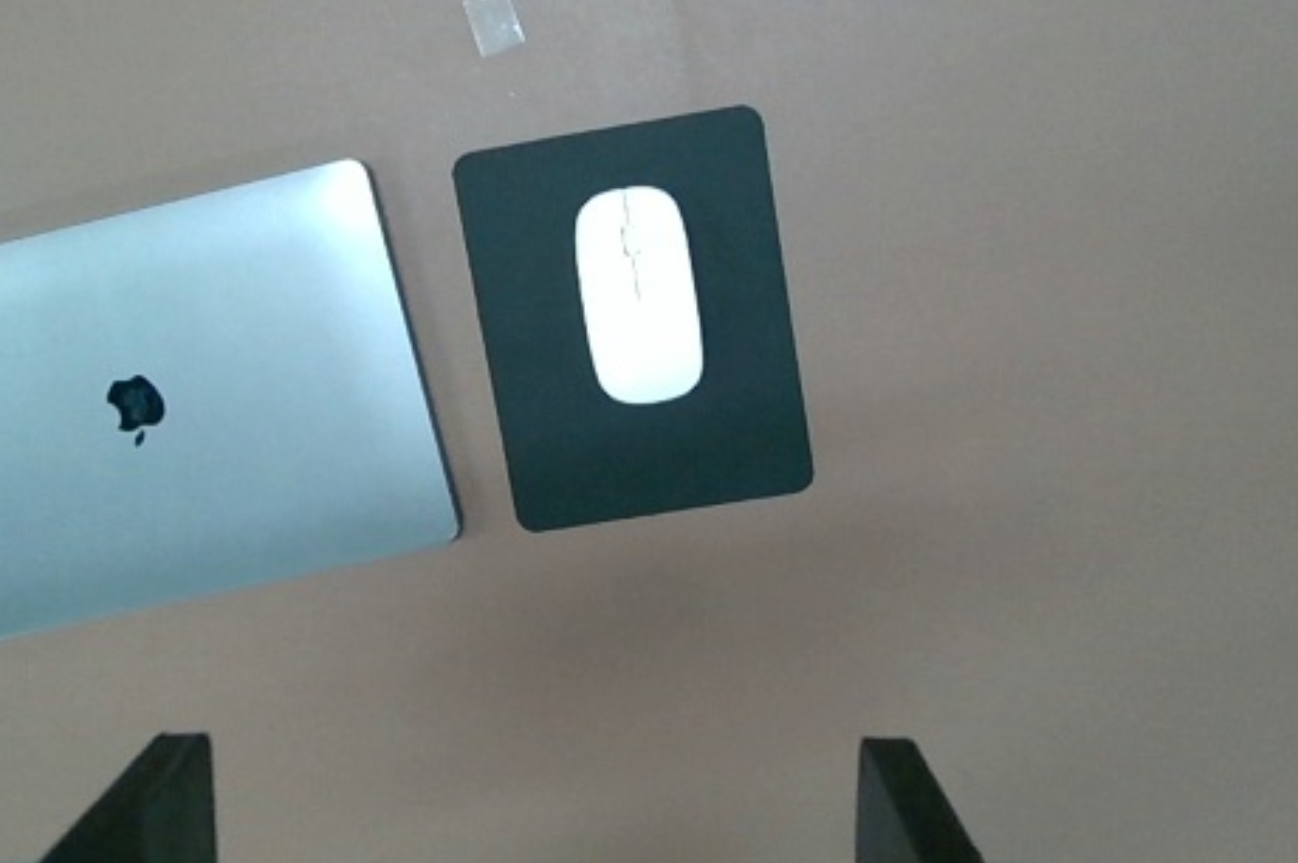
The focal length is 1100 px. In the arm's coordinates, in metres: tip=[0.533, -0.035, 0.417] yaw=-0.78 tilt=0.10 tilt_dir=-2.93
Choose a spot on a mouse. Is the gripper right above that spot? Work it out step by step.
Mouse: at (639, 297)
Going straight down, the gripper lands at: (630, 333)
Gap right in the picture ≈ 0.005 m
Gap up in the picture ≈ 0.019 m
Picture right, in the arm's axes = (cos(yaw), sin(yaw)) = (cos(-0.78), sin(-0.78)) = (0.711, -0.703)
Picture up, in the arm's axes = (-sin(yaw), cos(yaw)) = (0.703, 0.711)
Move = gap right * picture right + gap up * picture up = 0.005 * (0.711, -0.703) + 0.019 * (0.703, 0.711) = (0.017, 0.010) m
Target = tip + move = (0.533, -0.035) + (0.017, 0.010) = (0.550, -0.025) m
Distance to move = sqrt(0.017^2 + 0.010^2) = 0.01972 m
Lined up (within 0.02 m)? 0.01972 < 0.02, so yes
